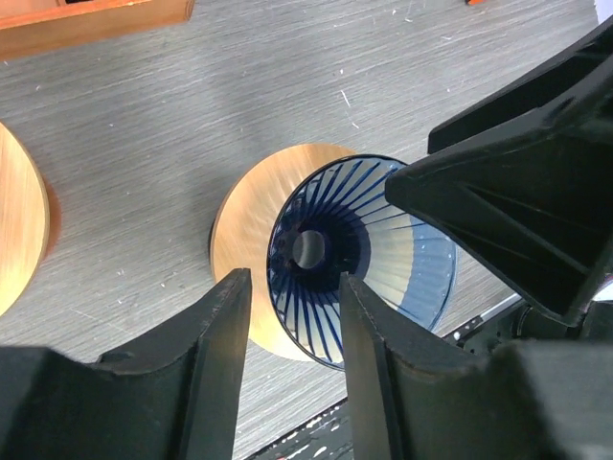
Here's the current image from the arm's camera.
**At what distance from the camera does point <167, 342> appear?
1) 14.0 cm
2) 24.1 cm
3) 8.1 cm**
3

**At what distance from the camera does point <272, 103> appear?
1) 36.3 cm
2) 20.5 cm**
1

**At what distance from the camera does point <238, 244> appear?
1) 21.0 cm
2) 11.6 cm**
1

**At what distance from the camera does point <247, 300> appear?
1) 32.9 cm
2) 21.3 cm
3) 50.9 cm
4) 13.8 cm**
4

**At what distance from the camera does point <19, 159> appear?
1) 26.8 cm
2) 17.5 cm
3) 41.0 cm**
2

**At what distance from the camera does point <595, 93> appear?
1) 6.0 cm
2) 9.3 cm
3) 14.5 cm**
2

